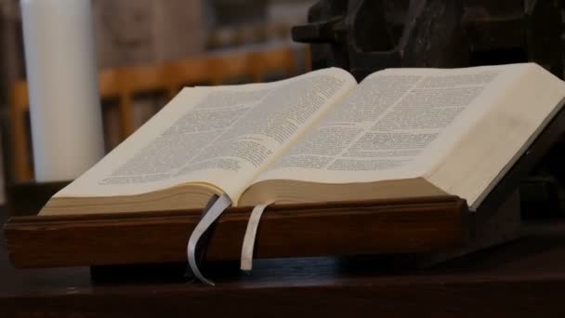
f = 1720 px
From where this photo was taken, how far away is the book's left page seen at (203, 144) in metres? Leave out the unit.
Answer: 1.70
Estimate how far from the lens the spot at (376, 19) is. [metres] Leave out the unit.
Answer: 1.93
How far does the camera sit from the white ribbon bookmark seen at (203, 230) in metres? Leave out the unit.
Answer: 1.53
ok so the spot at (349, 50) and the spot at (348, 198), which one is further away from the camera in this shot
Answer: spot at (349, 50)
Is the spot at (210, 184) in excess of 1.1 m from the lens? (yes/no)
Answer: yes
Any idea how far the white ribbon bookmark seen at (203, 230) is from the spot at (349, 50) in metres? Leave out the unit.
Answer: 0.44
